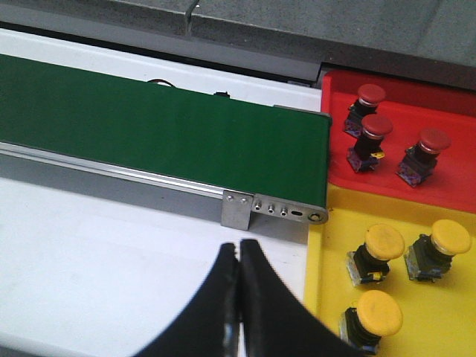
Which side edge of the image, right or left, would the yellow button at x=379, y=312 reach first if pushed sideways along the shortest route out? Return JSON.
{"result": "right"}
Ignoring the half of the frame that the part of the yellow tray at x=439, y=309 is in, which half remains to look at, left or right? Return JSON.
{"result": "left"}
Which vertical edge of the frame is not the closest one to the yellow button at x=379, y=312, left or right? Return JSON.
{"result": "left"}
